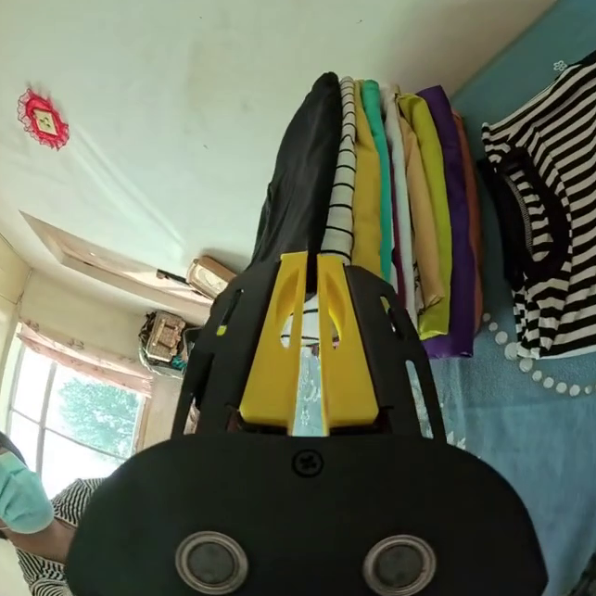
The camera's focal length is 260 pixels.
If you measured straight from the surface at (107,399) to the surface at (167,344) with a ruler, what would you get?
Roughly 1.87 m.
If you measured straight from the surface at (148,205) to the surface at (108,181) with a ruler, what would you get?
Roughly 0.28 m.
If you measured straight from the surface at (98,183) to the surface at (118,343) with a ruler, what would you get?
Roughly 3.44 m.
In this picture, how far from the camera is the surface at (148,205)?
Roughly 1.30 m.
I want to know how far the surface at (118,343) is from the camera.
Roughly 3.71 m.
Estimate the distance from the camera to the surface at (107,399).
Roughly 3.55 m.
